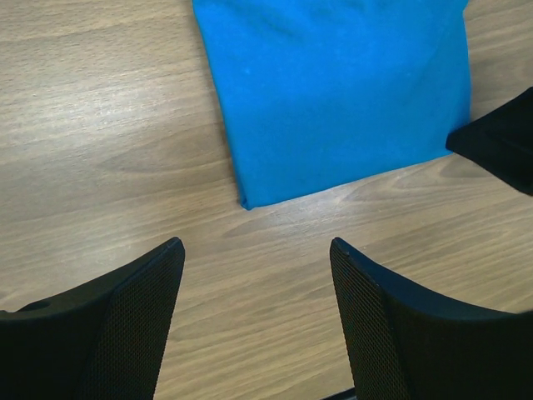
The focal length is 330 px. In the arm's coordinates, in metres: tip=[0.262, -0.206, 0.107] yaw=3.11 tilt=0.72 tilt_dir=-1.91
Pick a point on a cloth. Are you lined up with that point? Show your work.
Cloth: at (339, 92)
Going straight down, the gripper lands at: (227, 206)
Offset right in the picture ≈ 0.079 m
Offset up in the picture ≈ 0.080 m
Picture right, in the arm's axes = (cos(yaw), sin(yaw)) = (cos(3.11), sin(3.11)) = (-1.000, 0.032)
Picture up, in the arm's axes = (-sin(yaw), cos(yaw)) = (-0.032, -1.000)
Move = offset right × picture right + offset up × picture up = 0.079 × (-1.000, 0.032) + 0.080 × (-0.032, -1.000) = (-0.082, -0.077) m
Target = tip + move = (0.262, -0.206) + (-0.082, -0.077) = (0.180, -0.283) m
Distance to move = √((-0.082)² + (-0.077)²) = 0.112 m
Lined up (within 0.02 m)? 0.112 ≥ 0.02, so no
